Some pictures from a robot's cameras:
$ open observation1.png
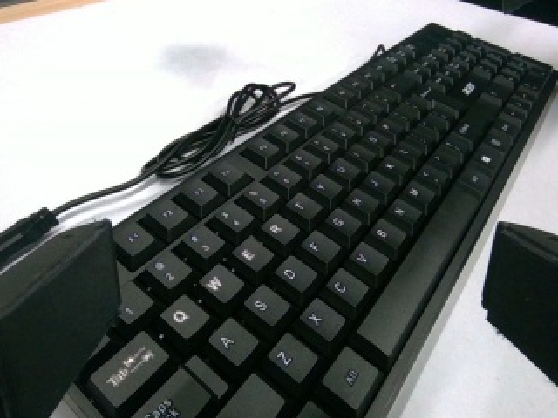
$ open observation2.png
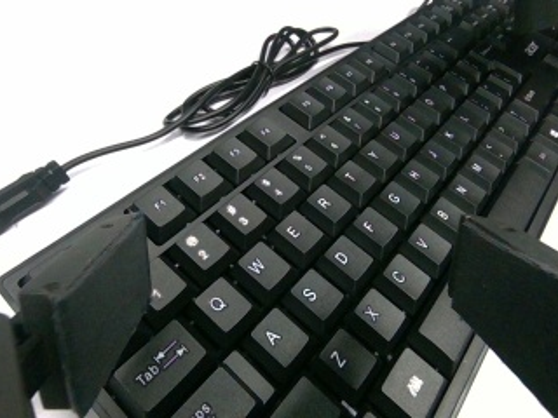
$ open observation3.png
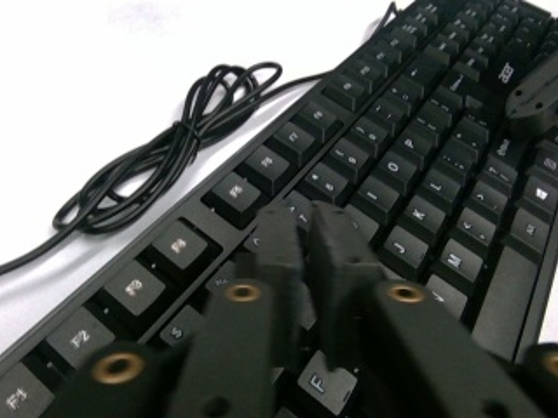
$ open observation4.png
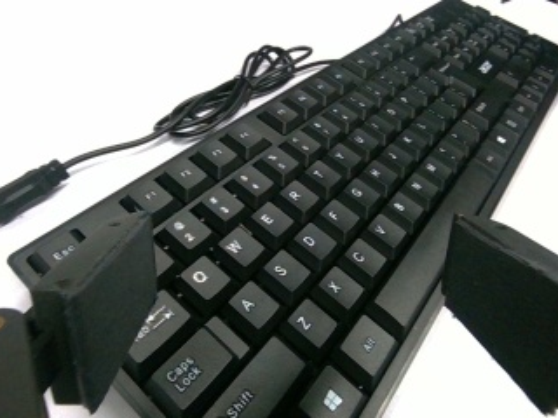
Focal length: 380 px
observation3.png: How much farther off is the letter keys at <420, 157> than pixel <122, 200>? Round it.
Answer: Roughly 3 cm farther from the camera.
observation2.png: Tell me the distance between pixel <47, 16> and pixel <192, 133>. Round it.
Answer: It comes to 13 cm.
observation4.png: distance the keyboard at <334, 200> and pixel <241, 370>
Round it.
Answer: That's roughly 8 cm.
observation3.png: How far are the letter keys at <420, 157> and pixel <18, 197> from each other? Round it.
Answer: Just about 17 cm.
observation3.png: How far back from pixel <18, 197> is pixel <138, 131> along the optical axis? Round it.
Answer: Pixel <138, 131> sits 3 cm further back.
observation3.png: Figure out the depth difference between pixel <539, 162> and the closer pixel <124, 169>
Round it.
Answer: 3 cm, approximately.
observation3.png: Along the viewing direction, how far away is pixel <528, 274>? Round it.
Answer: About 14 cm.
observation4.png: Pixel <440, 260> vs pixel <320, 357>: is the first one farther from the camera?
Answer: Yes
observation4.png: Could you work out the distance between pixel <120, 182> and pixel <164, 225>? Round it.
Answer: I'd say 5 cm.
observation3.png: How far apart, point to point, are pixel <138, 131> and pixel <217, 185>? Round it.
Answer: About 6 cm.
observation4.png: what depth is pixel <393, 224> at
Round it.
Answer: Depth: 17 cm.
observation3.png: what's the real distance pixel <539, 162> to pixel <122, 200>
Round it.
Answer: About 19 cm apart.
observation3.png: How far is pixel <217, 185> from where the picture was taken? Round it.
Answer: It's about 14 cm away.
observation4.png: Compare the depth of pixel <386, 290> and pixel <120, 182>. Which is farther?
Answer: The more distant is pixel <120, 182>.
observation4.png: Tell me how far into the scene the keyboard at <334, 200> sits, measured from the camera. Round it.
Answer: Approximately 17 cm.
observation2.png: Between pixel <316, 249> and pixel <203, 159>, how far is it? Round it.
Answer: Straight line: 6 cm.
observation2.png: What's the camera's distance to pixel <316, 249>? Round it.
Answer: That's 14 cm.
